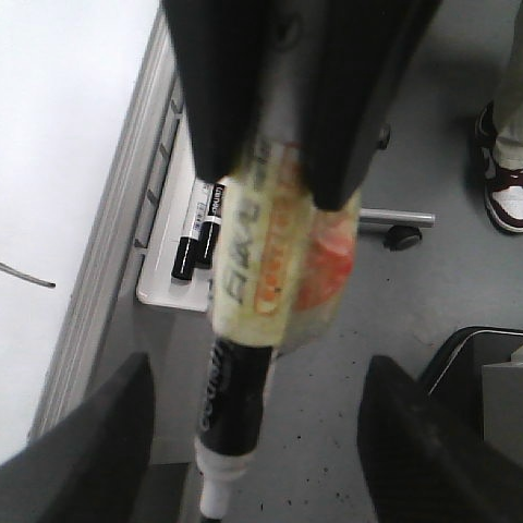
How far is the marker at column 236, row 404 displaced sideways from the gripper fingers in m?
left 0.004 m

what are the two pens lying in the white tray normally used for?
writing on a whiteboard

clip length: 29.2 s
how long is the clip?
The clip is 29.2 s long.

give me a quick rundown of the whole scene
A dark gripper is holding a black and white marker with a pale yellow wrap around it, above a grey floor. A white board with a metal frame runs along the left, with a white tray holding two more markers beside it. Part of a person's leg and shoe shows at the right edge.

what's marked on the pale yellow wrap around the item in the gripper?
dark and orange printed characters

